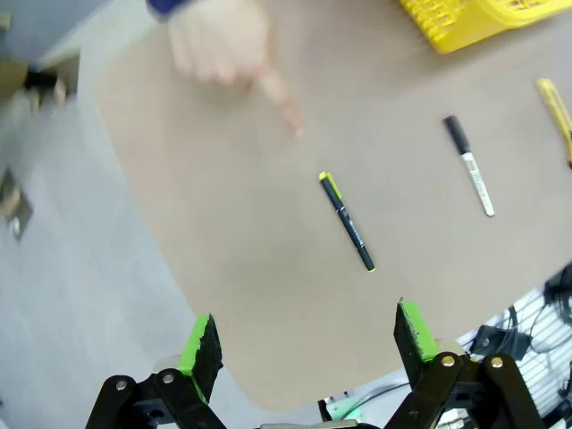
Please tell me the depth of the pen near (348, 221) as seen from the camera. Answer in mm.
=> 377 mm
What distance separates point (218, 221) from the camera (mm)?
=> 401 mm
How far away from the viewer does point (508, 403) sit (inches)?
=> 2.5 in
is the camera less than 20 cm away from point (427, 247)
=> no
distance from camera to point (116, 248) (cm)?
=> 137.4 cm
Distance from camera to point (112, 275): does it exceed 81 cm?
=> yes
